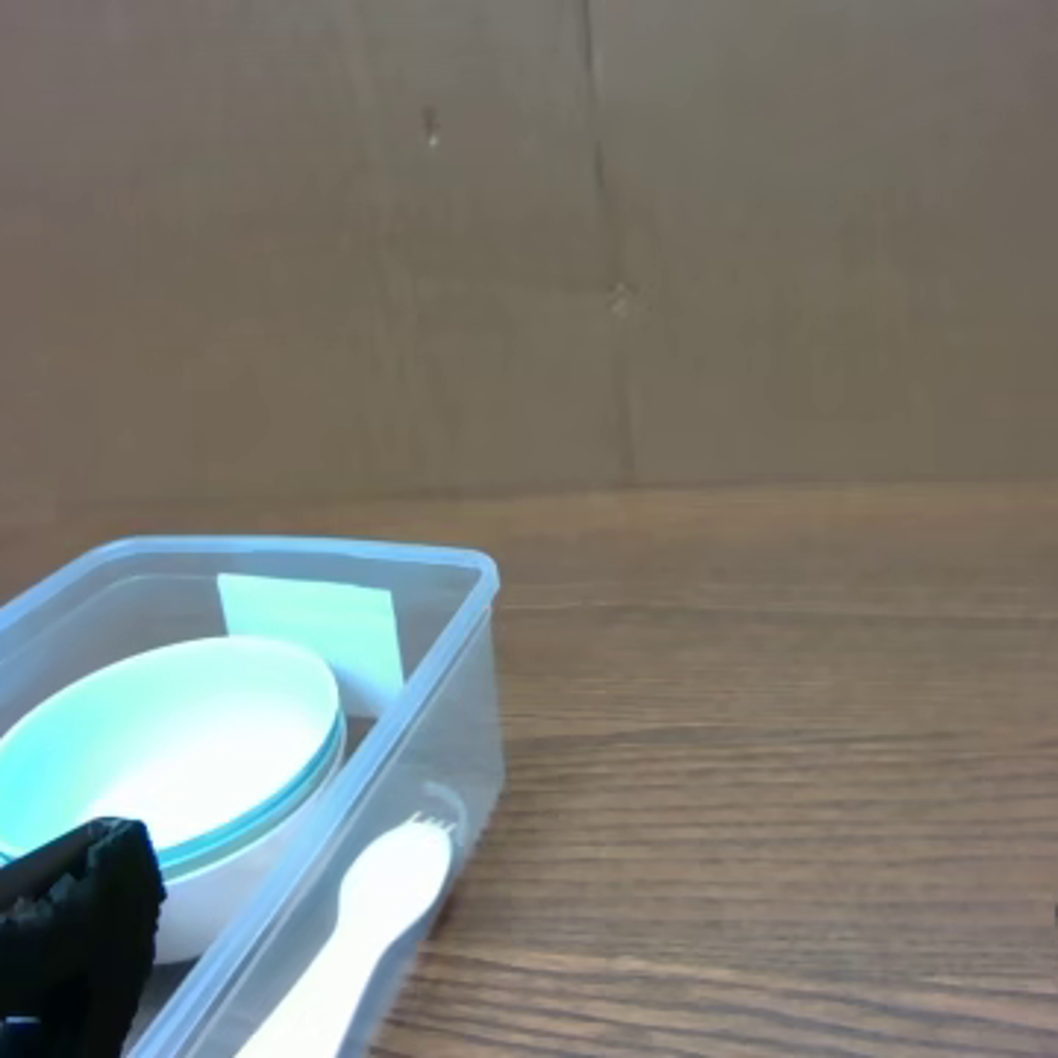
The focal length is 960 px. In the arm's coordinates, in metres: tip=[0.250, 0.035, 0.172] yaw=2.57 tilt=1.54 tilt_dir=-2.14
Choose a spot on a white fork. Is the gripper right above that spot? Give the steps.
White fork: pixel (392, 883)
Where the gripper would land: below the picture
Error right in the picture ~ -0.088 m
Error up in the picture ~ 0.167 m
Picture right, in the arm's axes = (cos(yaw), sin(yaw)) = (cos(2.57), sin(2.57)) = (-0.841, 0.541)
Picture up, in the arm's axes = (-sin(yaw), cos(yaw)) = (-0.541, -0.841)
Move = error right * picture right + error up * picture up = -0.088 * (-0.841, 0.541) + 0.167 * (-0.541, -0.841) = (-0.016, -0.188) m
Goal = tip + move = (0.250, 0.035) + (-0.016, -0.188) = (0.234, -0.153) m
Length of the move = sqrt((-0.016)**2 + (-0.188)**2) = 0.189 m
Lined up (within 0.02 m)? 0.189 >= 0.02, so no
